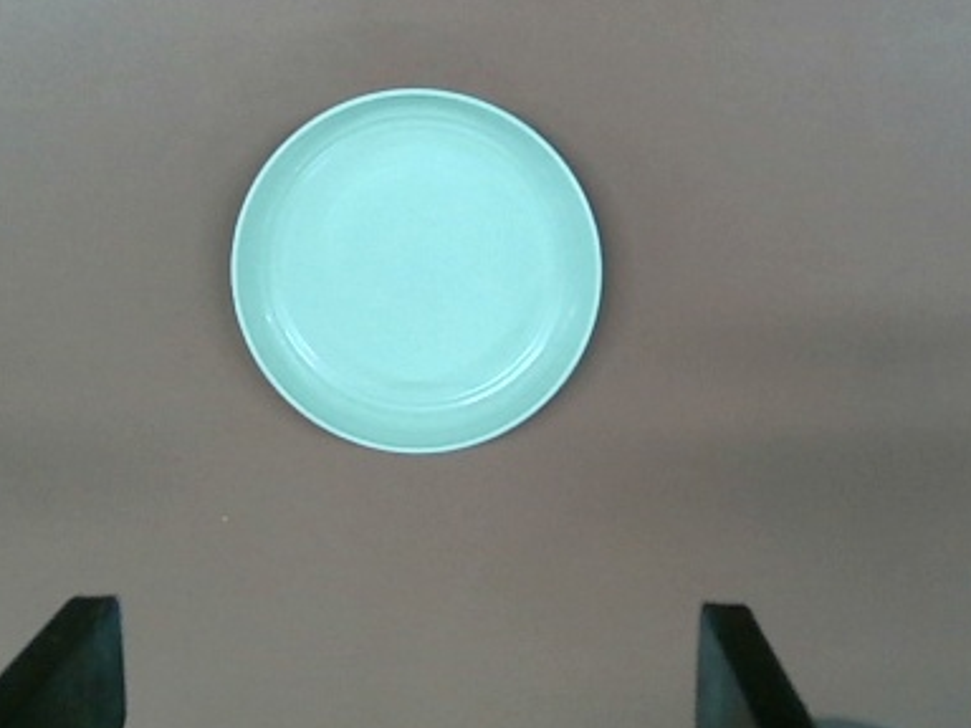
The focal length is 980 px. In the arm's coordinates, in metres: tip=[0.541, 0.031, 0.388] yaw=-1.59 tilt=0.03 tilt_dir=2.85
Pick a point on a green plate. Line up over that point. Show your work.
Green plate: at (418, 251)
Spot straight below the gripper: (463, 275)
Gap right in the image ≈ -0.025 m
Gap up in the image ≈ 0.014 m
Image right, in the arm's axes = (cos(yaw), sin(yaw)) = (cos(-1.59), sin(-1.59)) = (-0.019, -1.000)
Image up, in the arm's axes = (-sin(yaw), cos(yaw)) = (1.000, -0.019)
Move = gap right · image right + gap up · image up = -0.025 · (-0.019, -1.000) + 0.014 · (1.000, -0.019) = (0.014, 0.025) m
Target = tip + move = (0.541, 0.031) + (0.014, 0.025) = (0.555, 0.056) m
Length of the move = √(0.014² + 0.025²) = 0.029 m
Lined up before the move (within 0.02 m)? 0.029 ≥ 0.02, so no
